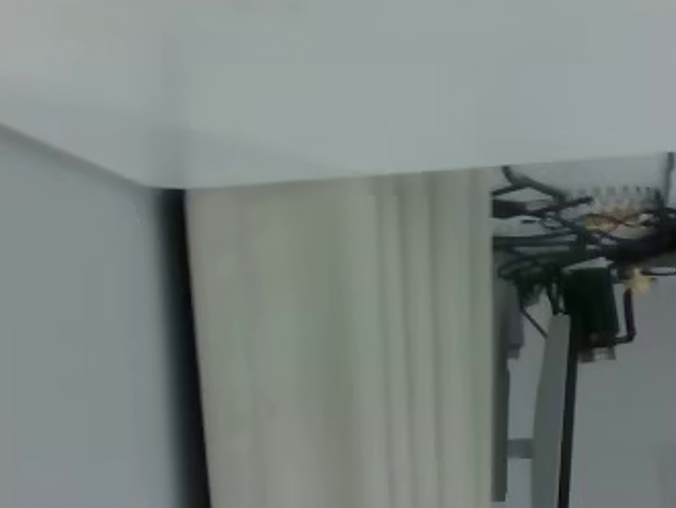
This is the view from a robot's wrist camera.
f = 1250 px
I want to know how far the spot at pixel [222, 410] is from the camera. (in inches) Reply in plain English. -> Estimated at 28.1 inches.
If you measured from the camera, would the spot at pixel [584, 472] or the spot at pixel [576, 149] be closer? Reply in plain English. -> the spot at pixel [576, 149]
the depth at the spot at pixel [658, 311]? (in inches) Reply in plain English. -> 103.8 inches from the camera.
